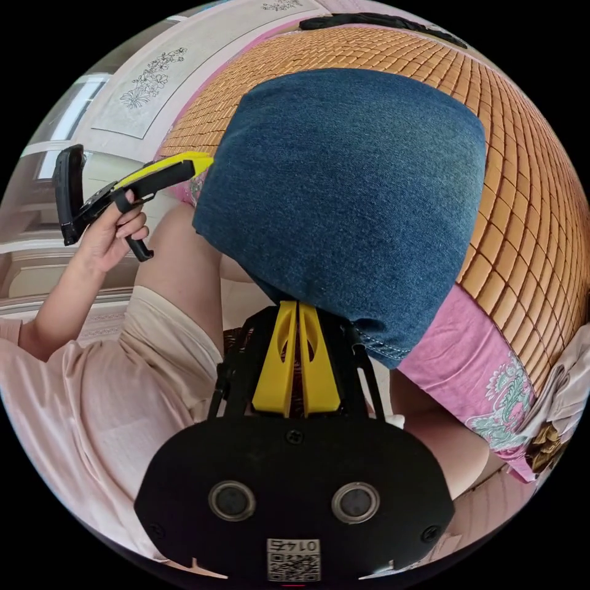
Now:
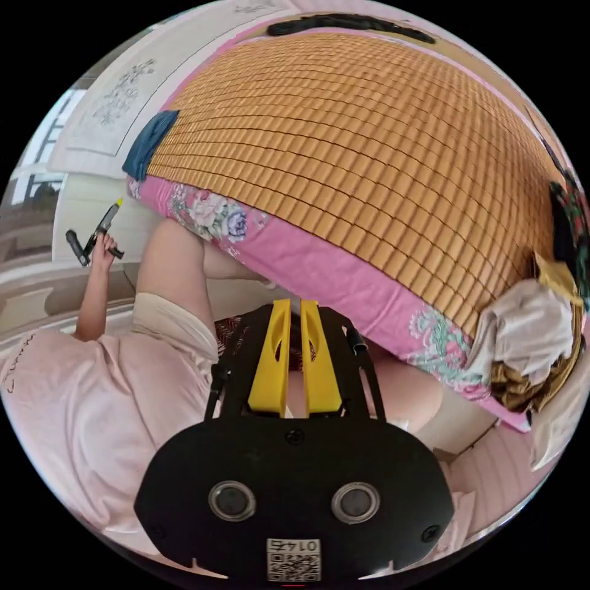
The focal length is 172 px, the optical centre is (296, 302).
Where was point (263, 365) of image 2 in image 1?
moved
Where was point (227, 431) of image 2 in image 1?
on the gripper
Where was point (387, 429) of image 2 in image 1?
on the gripper
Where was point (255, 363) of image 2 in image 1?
on the gripper
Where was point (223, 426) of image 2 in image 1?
on the gripper
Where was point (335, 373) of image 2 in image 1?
on the gripper
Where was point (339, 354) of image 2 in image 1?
on the gripper
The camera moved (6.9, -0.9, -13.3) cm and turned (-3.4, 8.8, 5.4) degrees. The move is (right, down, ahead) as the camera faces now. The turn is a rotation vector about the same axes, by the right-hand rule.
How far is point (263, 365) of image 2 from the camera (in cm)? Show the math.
In image 1: it moved, so can't triangulate
Estimated depth ≈ 7.3 cm
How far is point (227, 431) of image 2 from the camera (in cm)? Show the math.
In image 1: it moves with the camera, so can't triangulate
Estimated depth ≈ 4.4 cm
